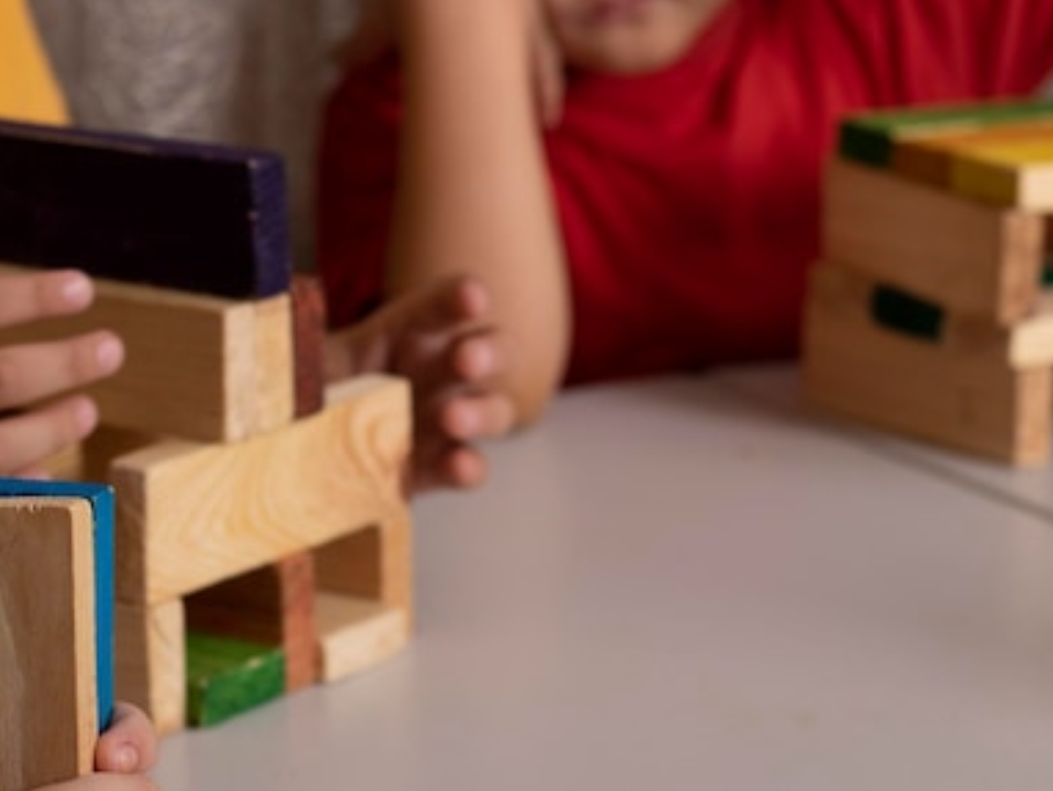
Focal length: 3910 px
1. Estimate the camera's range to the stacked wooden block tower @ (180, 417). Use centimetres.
around 128.2 centimetres
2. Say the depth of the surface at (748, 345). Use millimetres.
around 1832 millimetres
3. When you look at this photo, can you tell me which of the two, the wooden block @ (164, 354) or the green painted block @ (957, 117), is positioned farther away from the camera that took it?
the green painted block
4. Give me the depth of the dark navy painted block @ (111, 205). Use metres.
around 1.281 metres
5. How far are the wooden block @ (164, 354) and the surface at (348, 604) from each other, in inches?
around 4.9 inches
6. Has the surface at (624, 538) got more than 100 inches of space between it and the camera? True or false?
false
